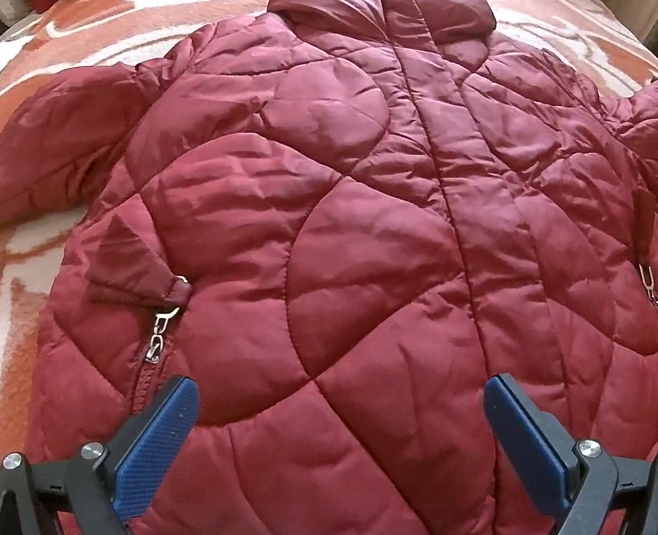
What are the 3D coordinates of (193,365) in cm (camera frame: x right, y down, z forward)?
(-5.8, 4.1, 13.3)

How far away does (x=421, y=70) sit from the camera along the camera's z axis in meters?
0.23

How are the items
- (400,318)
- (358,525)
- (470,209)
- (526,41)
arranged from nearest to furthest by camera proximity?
(358,525) → (400,318) → (470,209) → (526,41)

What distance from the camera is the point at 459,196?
17.4 centimetres

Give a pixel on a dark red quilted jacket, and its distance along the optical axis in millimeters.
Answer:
(357, 226), 159 millimeters

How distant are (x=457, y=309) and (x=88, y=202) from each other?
0.24m

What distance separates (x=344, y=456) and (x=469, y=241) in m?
0.12

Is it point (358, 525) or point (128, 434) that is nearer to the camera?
point (128, 434)

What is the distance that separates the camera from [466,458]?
11.4cm

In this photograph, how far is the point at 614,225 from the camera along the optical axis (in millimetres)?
170

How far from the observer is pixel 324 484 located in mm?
112

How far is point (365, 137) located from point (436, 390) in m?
0.14

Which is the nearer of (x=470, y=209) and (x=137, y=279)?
(x=137, y=279)

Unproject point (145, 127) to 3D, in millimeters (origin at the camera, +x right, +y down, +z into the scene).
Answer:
(-122, -94, 188)

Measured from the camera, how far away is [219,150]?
0.584 feet

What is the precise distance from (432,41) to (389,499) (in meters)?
0.34

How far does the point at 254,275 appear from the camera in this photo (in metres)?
0.15

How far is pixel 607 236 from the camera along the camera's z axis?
0.17 m
